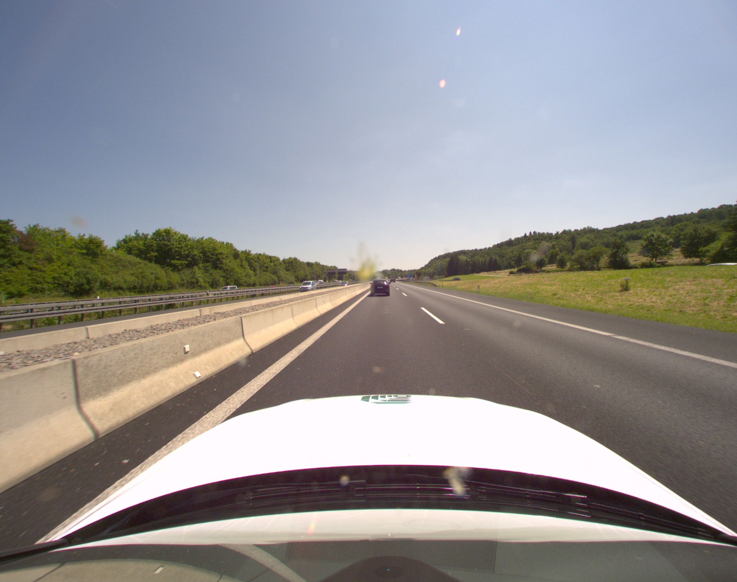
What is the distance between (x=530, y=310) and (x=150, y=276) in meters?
63.3

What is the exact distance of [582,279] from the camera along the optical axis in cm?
2551

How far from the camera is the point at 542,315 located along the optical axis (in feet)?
39.2

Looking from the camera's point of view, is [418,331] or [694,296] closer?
[418,331]

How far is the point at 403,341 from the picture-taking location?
7.49 metres

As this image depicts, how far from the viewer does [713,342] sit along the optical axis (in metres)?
6.53

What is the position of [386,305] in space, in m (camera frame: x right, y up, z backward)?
(1.13, -0.82, -18.16)

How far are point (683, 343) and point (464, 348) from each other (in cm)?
489

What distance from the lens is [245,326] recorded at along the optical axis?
685 cm

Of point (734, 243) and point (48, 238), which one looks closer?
point (48, 238)

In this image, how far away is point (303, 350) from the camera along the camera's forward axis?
6855 mm

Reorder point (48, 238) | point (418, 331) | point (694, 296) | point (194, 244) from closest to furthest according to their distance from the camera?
point (418, 331) < point (694, 296) < point (48, 238) < point (194, 244)

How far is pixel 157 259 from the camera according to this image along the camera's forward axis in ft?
216

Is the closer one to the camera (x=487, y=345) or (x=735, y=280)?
(x=487, y=345)

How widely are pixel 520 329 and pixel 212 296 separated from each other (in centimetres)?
3752

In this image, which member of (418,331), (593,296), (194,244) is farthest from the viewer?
(194,244)

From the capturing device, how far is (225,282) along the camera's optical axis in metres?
79.7

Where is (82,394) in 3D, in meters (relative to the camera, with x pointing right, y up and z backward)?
(-2.83, -1.01, -3.24)

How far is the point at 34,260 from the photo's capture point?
4349 centimetres

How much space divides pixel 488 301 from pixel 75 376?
18.8 m

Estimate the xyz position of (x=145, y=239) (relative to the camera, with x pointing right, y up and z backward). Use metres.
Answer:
(-44.09, 10.16, -62.66)

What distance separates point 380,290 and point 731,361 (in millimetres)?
22390

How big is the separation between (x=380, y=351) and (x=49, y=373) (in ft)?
15.6
